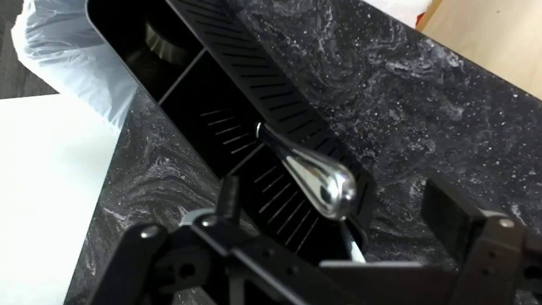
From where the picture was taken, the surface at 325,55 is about 30.4 centimeters away.
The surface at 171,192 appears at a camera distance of 41.4 centimeters.
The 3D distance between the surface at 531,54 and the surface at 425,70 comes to 19.0 centimeters.
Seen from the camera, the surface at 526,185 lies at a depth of 26.9 centimeters.
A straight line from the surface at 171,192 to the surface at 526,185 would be 35.5 centimeters long.
